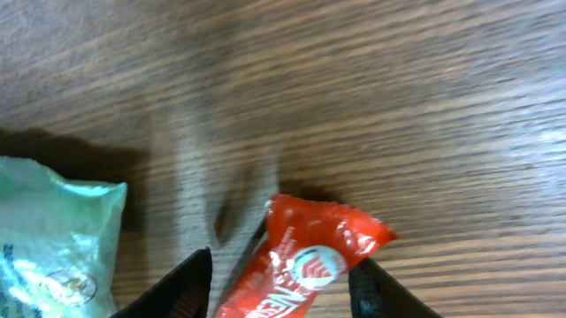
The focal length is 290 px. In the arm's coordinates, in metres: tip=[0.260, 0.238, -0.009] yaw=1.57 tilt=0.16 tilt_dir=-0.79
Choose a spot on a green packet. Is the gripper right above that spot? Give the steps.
Green packet: pixel (59, 212)
Where the gripper would land: (279, 263)
Offset right in the image ≈ -0.050 m
Offset up in the image ≈ 0.033 m
Image right, in the arm's axes = (cos(yaw), sin(yaw)) = (cos(1.57), sin(1.57)) = (0.001, 1.000)
Image up, in the arm's axes = (-sin(yaw), cos(yaw)) = (-1.000, 0.001)
Move = offset right × image right + offset up × image up = -0.050 × (0.001, 1.000) + 0.033 × (-1.000, 0.001) = (-0.033, -0.050) m
Goal = tip + move = (0.260, 0.238) + (-0.033, -0.050) = (0.227, 0.188) m
Length of the move = √((-0.033)² + (-0.050)²) = 0.060 m
Lined up (within 0.02 m)? 0.060 ≥ 0.02, so no
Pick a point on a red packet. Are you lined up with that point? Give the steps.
Red packet: pixel (325, 235)
Where the gripper would land: (279, 263)
Offset right in the image ≈ 0.013 m
Offset up in the image ≈ 0.025 m
Image right, in the arm's axes = (cos(yaw), sin(yaw)) = (cos(1.57), sin(1.57)) = (0.001, 1.000)
Image up, in the arm's axes = (-sin(yaw), cos(yaw)) = (-1.000, 0.001)
Move = offset right × image right + offset up × image up = 0.013 × (0.001, 1.000) + 0.025 × (-1.000, 0.001) = (-0.025, 0.013) m
Goal = tip + move = (0.260, 0.238) + (-0.025, 0.013) = (0.235, 0.251) m
Length of the move = √((-0.025)² + 0.013²) = 0.028 m
Lined up (within 0.02 m)? 0.028 ≥ 0.02, so no
